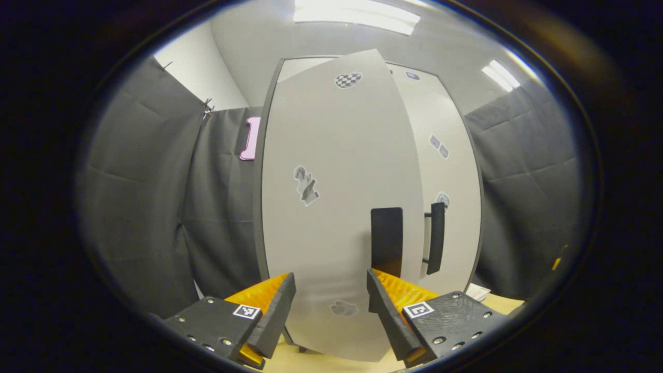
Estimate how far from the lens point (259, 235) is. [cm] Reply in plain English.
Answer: Maybe 27.6 centimeters.
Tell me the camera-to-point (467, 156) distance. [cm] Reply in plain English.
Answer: It's 32.5 centimeters away.
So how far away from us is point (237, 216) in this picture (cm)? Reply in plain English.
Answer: 71.6 centimeters or so.
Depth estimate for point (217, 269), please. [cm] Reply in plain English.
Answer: I'd say 61.0 centimeters.
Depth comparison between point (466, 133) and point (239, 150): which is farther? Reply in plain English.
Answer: Point (239, 150) is the more distant one.
